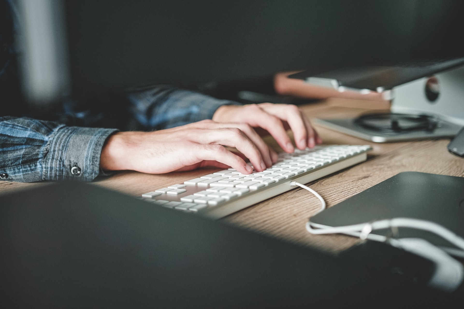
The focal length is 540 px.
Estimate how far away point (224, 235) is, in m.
0.34
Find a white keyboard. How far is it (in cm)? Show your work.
Location: (255, 184)
Edge pixels: (145, 200), (370, 148)
Size in pixels = √((370 - 145)² + (200 - 148)²) = 231 px
Real size ≈ 23.0 cm
Depth = focal length · real size / size in pixels = 540 · 23.0 / 231 = 53.8 cm
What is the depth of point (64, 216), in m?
0.34
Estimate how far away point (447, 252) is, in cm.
41.8
